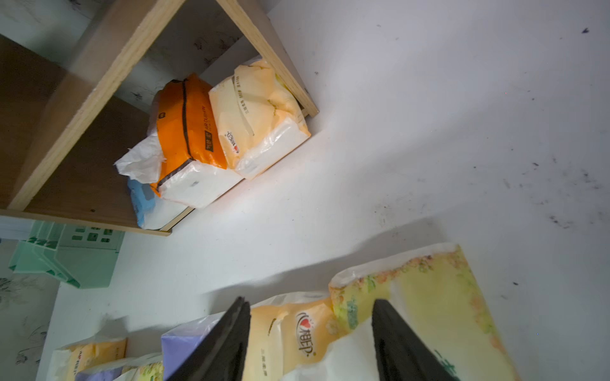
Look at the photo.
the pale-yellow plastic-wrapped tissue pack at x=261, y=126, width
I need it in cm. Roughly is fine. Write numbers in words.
Nine centimetres.
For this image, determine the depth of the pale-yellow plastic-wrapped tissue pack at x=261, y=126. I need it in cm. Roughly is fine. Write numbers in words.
Twenty-two centimetres.
